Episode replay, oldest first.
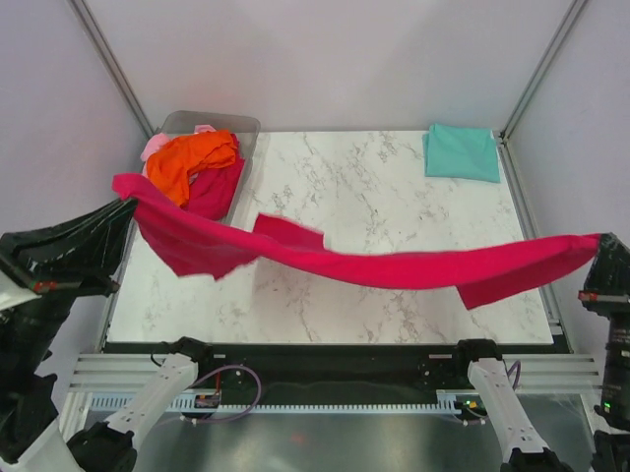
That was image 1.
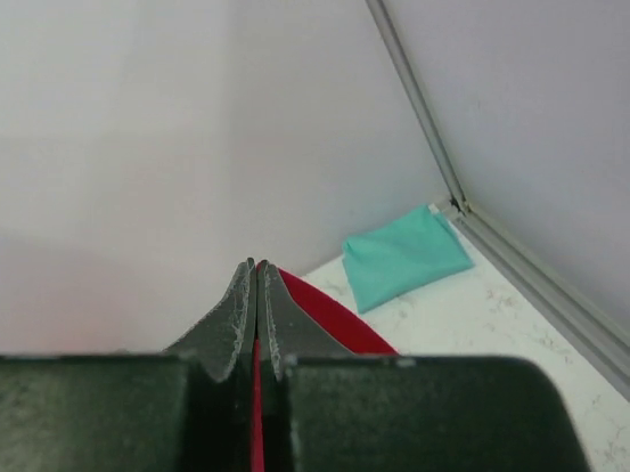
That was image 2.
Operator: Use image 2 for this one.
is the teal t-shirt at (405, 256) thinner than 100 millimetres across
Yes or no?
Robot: no
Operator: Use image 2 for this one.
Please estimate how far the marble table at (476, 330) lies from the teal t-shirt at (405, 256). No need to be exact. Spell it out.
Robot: one hundred ninety-five millimetres
